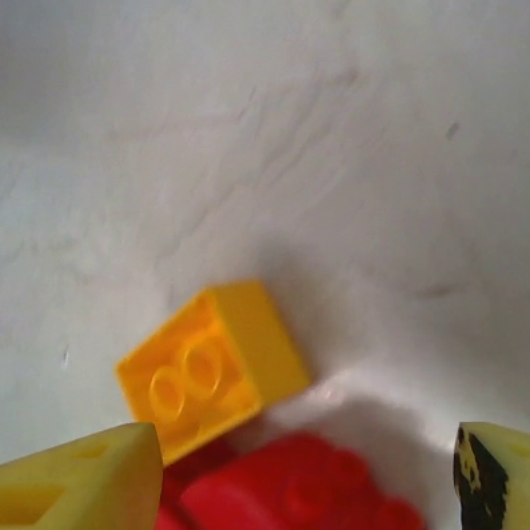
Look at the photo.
If this photo were mirrored horizontally, would the red brick @ (305, 506) appear to the right or left of the yellow brick @ (212, 363)? left
Which is horizontally closer to the left edge of the image, the red brick @ (305, 506) or the yellow brick @ (212, 363)? the yellow brick
